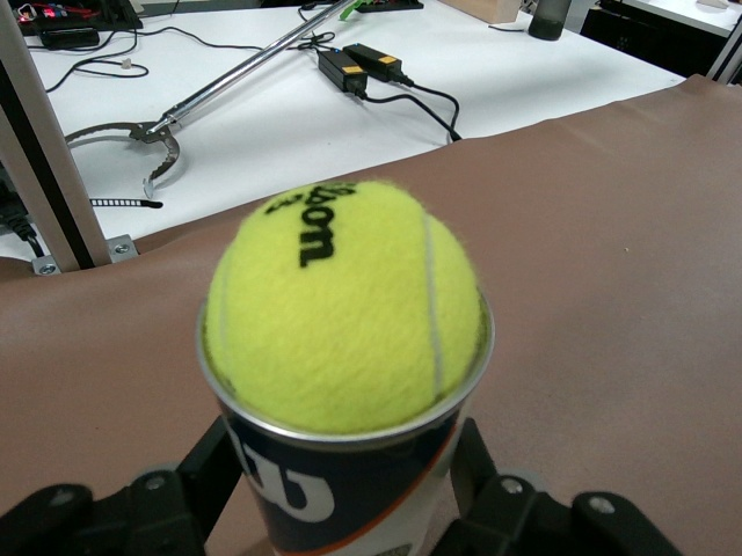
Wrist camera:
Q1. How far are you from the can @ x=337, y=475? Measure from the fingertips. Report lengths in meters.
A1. 0.070 m

